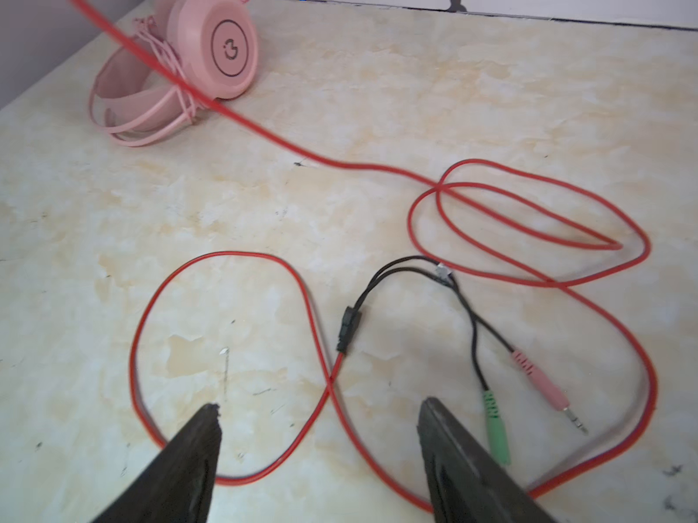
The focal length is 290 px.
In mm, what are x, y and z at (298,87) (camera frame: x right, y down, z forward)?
(-64, -202, 351)

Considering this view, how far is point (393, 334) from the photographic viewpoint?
0.213 metres

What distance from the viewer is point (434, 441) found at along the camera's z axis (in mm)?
90

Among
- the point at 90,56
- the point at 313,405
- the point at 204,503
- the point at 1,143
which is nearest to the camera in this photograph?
the point at 204,503

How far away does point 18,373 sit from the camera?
219 millimetres

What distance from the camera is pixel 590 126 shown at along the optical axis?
0.925 feet

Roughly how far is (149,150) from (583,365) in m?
0.444

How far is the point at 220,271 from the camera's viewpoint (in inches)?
9.68

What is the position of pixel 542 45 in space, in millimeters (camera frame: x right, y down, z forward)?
(211, -225, 339)

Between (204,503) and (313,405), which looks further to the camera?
(313,405)

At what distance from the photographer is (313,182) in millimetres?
281

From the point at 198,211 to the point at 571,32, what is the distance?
446 millimetres

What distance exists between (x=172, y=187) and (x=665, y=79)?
1.604ft

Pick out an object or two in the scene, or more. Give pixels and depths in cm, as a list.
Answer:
- green plug (494, 425): 18.4 cm

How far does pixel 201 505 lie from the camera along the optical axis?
79 mm

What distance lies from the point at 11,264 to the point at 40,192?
0.093 meters

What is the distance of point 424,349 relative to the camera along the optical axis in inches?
8.15

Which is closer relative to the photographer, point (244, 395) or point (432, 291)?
point (244, 395)
